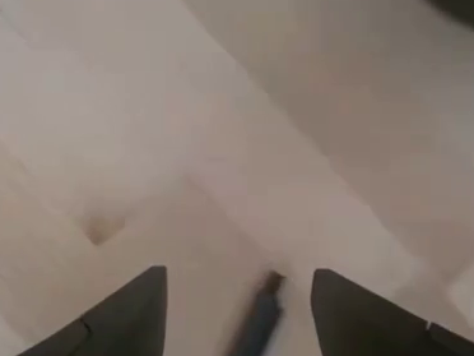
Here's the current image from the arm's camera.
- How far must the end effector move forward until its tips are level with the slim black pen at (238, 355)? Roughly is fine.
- 5 centimetres
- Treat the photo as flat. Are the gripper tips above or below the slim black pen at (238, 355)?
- above
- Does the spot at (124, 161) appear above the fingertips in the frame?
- yes
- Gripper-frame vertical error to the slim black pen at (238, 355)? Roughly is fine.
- 6 centimetres down
